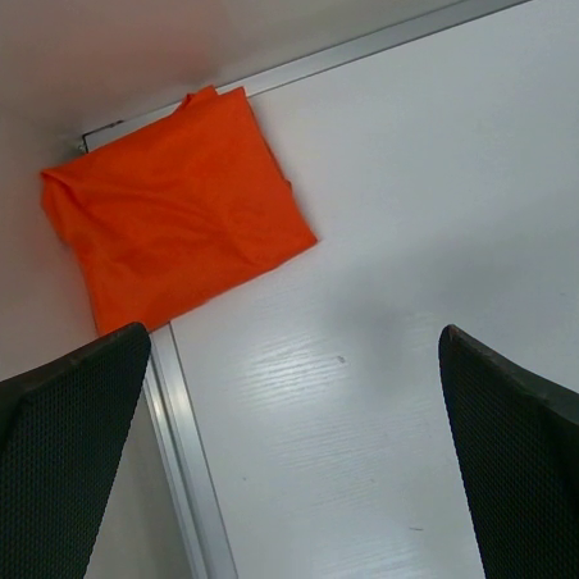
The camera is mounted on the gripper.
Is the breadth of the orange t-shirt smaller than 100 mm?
No
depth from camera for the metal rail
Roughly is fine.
497 mm
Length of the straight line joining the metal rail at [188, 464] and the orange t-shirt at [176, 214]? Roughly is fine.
246 mm
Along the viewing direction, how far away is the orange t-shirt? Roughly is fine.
482 mm
